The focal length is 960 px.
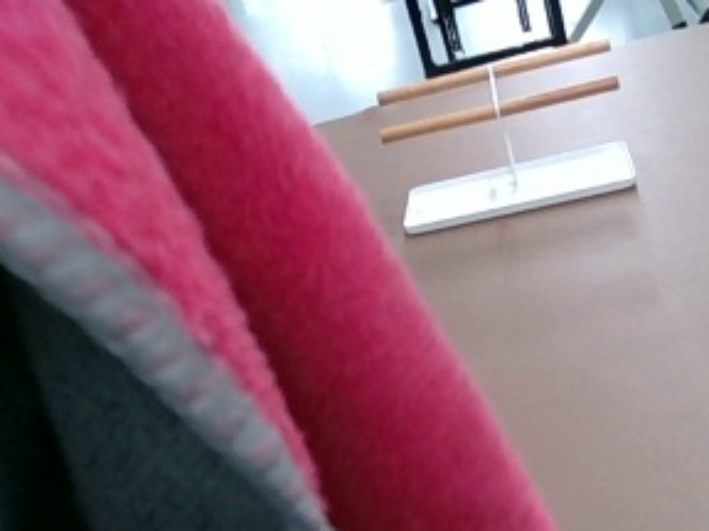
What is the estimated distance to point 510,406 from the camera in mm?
675

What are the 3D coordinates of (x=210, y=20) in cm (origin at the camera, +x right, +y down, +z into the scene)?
(-1.6, -2.7, 10.7)

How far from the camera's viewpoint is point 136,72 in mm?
101

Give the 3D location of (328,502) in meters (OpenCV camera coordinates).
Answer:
(-0.003, 0.030, 0.120)

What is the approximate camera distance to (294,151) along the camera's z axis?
0.368ft

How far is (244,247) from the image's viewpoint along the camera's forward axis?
0.352 ft

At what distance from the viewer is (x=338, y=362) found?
11.5 cm

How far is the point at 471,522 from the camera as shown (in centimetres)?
12.8

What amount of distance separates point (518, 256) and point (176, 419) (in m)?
0.799

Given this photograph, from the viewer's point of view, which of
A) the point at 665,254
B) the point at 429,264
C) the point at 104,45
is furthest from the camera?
the point at 429,264

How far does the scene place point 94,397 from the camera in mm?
101

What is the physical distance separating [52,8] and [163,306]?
0.029 m

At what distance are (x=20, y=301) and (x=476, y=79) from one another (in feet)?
4.057

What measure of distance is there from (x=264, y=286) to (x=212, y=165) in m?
0.015

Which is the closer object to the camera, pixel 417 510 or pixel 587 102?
pixel 417 510

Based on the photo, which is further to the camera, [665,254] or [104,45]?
[665,254]

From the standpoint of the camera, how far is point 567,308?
0.771 m

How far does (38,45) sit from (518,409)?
611mm

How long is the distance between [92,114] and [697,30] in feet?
4.536

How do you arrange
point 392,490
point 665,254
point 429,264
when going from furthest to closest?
point 429,264 > point 665,254 > point 392,490

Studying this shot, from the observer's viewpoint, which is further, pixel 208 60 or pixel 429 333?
pixel 429 333

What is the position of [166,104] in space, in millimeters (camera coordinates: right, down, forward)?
(-20, -17, 103)

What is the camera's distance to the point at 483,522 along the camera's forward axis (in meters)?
0.129
